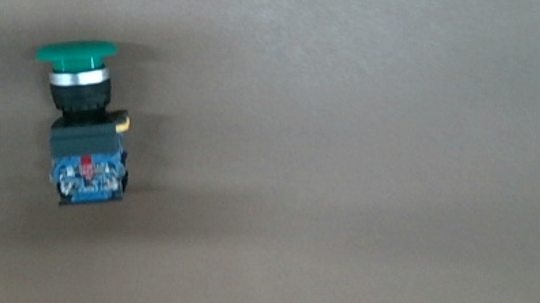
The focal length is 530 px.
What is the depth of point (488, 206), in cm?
29.9
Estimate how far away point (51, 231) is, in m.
0.295
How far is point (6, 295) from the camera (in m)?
0.302
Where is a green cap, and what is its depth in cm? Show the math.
Pixel: (71, 56)
Edge pixels: (37, 57), (102, 57)
Apparent size = 102 - 37 = 65 px
Actual size ~ 3.1 cm
Distance = focal length * actual size / apparent size = 530 * 3.1 / 65 = 25.3 cm
